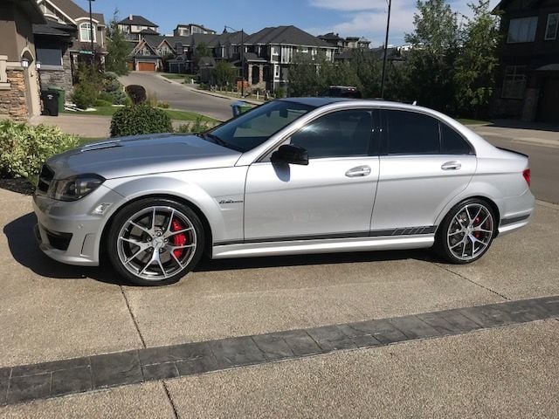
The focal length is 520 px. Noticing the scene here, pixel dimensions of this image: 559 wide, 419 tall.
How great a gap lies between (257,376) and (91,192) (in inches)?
75.5

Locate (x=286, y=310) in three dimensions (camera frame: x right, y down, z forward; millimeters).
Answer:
(57, 780, 4031)

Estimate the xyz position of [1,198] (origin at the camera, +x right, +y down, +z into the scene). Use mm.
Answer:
(-3422, -134, 6414)

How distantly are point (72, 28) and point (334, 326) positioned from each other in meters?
27.4

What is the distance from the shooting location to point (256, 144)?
4574 millimetres

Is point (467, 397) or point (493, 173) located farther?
point (493, 173)

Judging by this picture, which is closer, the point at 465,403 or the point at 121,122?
the point at 465,403

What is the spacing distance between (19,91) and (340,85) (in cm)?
3018

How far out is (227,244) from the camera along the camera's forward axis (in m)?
4.38

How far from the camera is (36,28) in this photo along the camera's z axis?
23.8 meters

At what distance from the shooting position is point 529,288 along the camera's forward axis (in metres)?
4.79

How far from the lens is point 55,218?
402 centimetres

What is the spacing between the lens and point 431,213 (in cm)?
504

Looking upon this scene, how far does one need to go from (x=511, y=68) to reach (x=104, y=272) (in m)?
37.0

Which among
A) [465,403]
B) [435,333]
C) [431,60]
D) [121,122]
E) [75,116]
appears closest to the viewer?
[465,403]

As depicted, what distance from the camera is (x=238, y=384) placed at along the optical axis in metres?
3.04

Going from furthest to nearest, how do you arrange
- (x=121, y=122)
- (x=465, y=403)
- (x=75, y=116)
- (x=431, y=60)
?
(x=431, y=60) → (x=75, y=116) → (x=121, y=122) → (x=465, y=403)

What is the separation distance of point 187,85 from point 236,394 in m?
74.9

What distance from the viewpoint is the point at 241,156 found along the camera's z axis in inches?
172

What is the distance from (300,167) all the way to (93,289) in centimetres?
196

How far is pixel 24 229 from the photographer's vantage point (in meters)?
5.40

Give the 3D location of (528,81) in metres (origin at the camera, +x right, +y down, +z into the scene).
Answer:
(16.11, -8.27, 33.69)

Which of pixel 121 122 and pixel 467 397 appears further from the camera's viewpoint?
pixel 121 122
